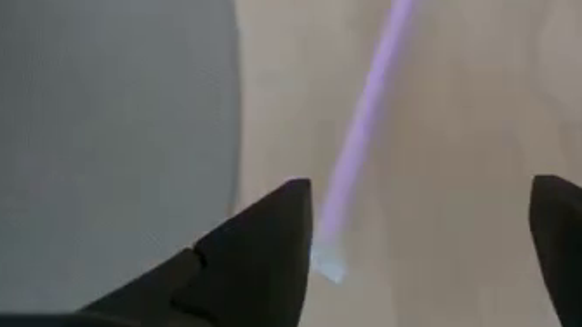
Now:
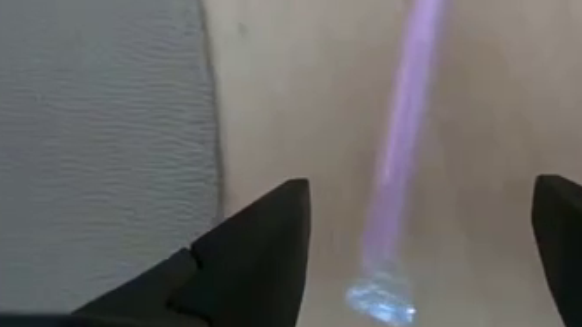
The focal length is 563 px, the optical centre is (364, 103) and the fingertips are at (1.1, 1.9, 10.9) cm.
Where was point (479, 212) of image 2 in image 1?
[401, 204]
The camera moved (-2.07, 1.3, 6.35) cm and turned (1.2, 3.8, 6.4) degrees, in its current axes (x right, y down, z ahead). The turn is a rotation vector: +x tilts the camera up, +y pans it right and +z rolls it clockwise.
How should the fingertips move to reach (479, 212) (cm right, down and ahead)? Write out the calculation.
In image 1: (401, 204)
Lens distortion: small
With the camera's turn undone = (401, 204) rotated by (-1.2, -3.8, -6.4) degrees = (375, 213)
Shift in x = 375 - 479 = -104 px
Pixels from centre = 375 - 364 = 11 px
Depth = (focal length * move right - pixels from centre * move ahead) / shift = (563 * (-2.07) - 11 * 6.35) / (-104) = (-1165.41 - 69.85) / (-104) = -1235.26 / (-104) = 11.9 cm
Right of the camera = (x - centre x) * depth / focal length = (479 - 364) * 11.9 / 563 = 2.4 cm
Down from the camera = (y - centre y) * depth / focal length = (212 - 103) * 11.9 / 563 = 2.3 cm
From the fingertips = (right, down, depth) - fingertips = (2.4, 2.3, 11.9) - (1.1, 1.9, 10.9) = (1.3, 0.4, 1.0) cm
Between the fingers? maybe
